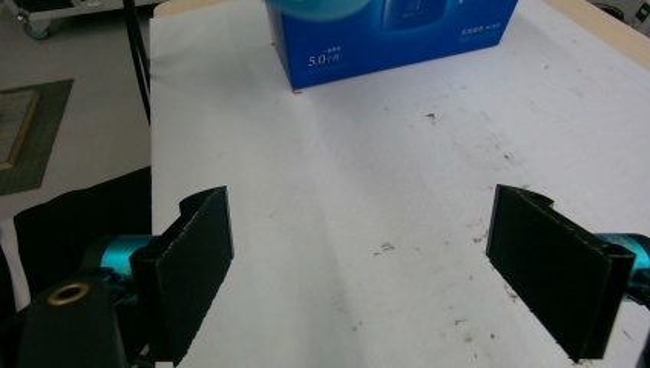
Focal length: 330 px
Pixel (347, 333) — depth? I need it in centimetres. About 20.7 centimetres
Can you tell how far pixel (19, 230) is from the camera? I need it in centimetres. About 36.9 centimetres
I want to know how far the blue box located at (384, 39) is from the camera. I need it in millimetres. About 327 millimetres
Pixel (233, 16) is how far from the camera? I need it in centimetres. About 44.1 centimetres
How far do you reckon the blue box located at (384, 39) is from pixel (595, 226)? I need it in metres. About 0.239 metres
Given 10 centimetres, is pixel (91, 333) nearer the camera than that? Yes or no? Yes
